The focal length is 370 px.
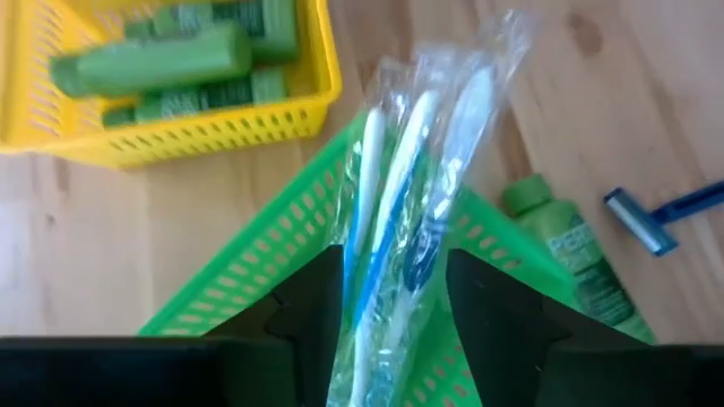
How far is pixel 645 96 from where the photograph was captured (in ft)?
0.711

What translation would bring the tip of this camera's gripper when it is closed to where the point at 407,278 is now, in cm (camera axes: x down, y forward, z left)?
(0.8, 3.0, -0.6)

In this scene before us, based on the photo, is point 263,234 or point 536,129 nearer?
point 263,234

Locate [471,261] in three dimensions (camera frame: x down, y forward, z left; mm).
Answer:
(14, 91, -27)

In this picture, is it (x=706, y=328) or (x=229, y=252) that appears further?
(x=706, y=328)

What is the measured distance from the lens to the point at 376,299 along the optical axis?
0.134 m

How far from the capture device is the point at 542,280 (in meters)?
0.140

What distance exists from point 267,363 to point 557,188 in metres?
0.199

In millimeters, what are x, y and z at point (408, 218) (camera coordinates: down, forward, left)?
(5, 137, -17)

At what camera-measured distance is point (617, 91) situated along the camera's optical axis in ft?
0.713

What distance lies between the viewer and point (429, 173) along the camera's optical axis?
13.9 centimetres

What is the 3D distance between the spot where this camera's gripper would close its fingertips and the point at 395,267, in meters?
0.027

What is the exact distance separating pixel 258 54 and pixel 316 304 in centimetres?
17.1

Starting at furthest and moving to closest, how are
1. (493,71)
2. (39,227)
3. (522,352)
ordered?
(39,227), (493,71), (522,352)

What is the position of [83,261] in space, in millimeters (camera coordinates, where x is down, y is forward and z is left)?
(29, 189, 146)

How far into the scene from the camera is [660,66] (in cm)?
22.2

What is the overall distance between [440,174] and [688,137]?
17.6 cm

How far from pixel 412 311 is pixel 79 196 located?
0.188 meters

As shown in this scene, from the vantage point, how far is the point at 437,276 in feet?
0.495

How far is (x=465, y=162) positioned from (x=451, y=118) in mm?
17

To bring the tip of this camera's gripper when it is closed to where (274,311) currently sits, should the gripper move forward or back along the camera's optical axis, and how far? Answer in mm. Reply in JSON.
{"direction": "back", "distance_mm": 43}

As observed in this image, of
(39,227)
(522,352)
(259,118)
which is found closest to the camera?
(522,352)

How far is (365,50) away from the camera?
0.728 ft

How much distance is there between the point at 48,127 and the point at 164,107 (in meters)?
0.048

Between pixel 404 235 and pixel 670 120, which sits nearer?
pixel 404 235

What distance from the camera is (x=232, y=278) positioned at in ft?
0.486

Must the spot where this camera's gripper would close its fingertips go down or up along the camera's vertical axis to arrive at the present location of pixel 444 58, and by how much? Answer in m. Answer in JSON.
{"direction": "up", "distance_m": 0.072}
